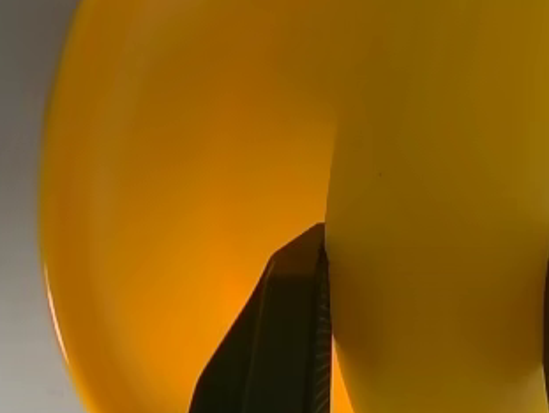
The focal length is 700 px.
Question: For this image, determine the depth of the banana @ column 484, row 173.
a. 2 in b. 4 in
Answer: b. 4 in

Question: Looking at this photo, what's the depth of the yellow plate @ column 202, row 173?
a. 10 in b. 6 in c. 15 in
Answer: b. 6 in

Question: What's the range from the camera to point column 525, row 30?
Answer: 4 in

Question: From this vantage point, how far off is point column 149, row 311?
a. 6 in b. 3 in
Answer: a. 6 in

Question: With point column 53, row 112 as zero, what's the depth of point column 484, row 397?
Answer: -1 in

